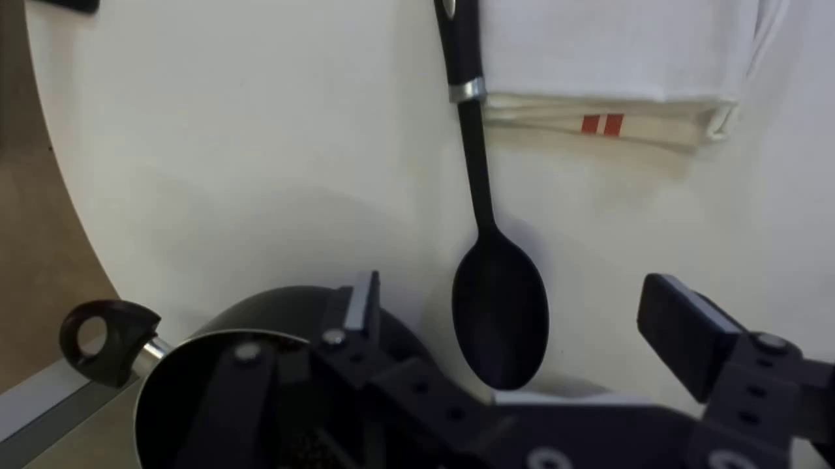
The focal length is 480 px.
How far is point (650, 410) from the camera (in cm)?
9.5
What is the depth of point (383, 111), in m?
0.36
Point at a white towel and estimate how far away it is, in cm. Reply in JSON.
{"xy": [627, 69], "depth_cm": 30.2}
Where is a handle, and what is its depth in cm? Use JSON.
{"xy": [459, 27], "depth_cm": 31.2}
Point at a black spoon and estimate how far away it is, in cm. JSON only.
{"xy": [500, 300], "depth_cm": 37.1}
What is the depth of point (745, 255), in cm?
33.1
